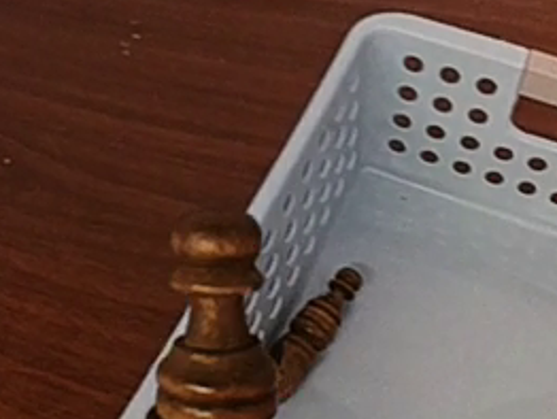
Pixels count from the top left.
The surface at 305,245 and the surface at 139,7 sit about 7.7 inches from each other.
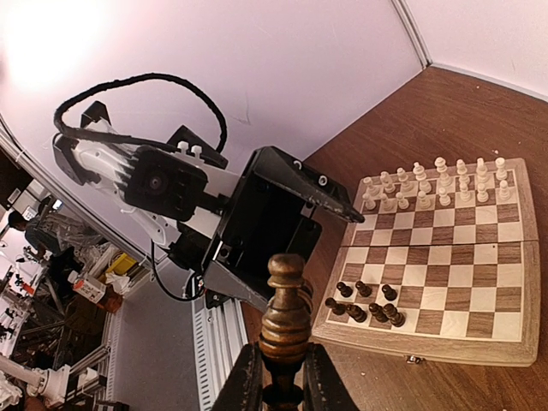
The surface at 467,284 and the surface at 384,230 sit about 6.0 inches from each other.
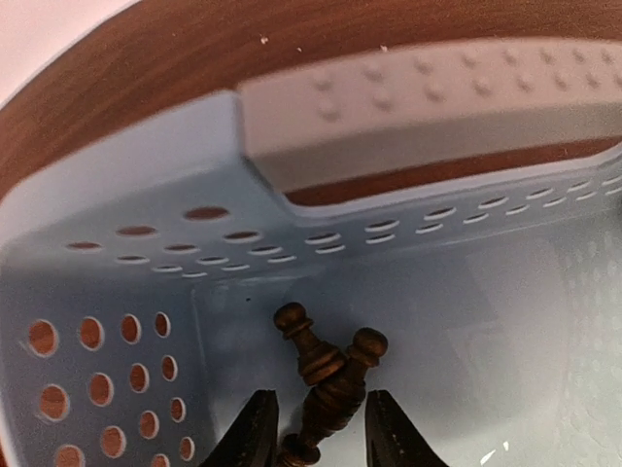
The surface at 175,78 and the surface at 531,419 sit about 8.8 inches from each other.
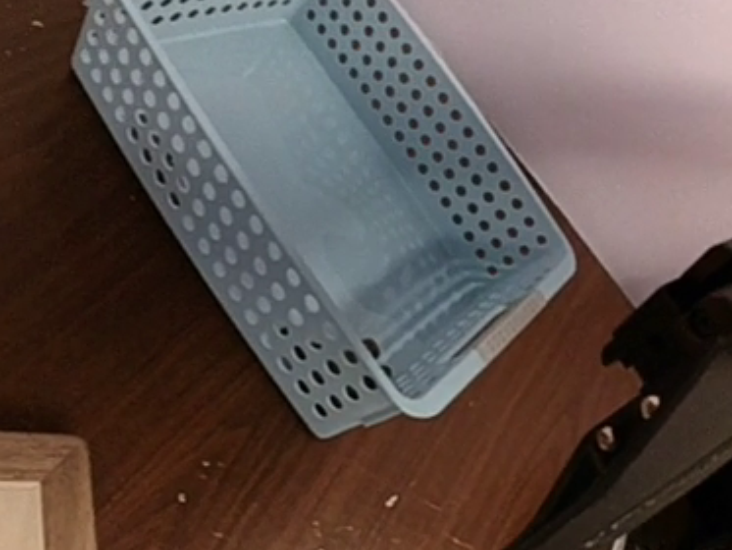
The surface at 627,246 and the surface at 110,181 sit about 20.6 inches from each other.
